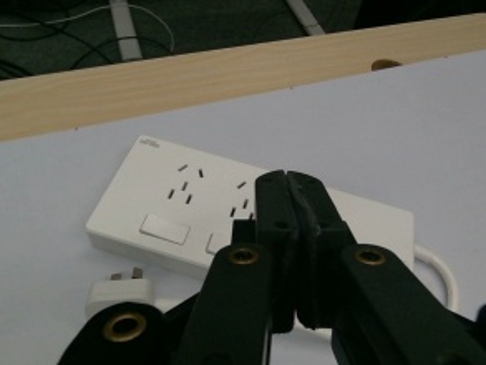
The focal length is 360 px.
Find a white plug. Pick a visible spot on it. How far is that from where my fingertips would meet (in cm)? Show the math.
Where the fingertips would meet: at (292, 205), depth ≈ 11.2 cm
White plug: at (115, 291), depth ≈ 19.9 cm
Forward = object depth - fingertip depth = 19.9 - 11.2 = 8.7 cm
Right of the fingertips ≈ -9.0 cm
Down from the fingertips ≈ 4.9 cm
Straight-line distance = √(forward² + right² + down²) = √(8.7² + (-9.0)² + 4.9²) = 13.4 cm
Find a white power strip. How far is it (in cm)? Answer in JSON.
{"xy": [178, 194], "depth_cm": 24.8}
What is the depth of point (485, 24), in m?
0.514
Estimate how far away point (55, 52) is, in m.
1.341
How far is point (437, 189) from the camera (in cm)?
30.9
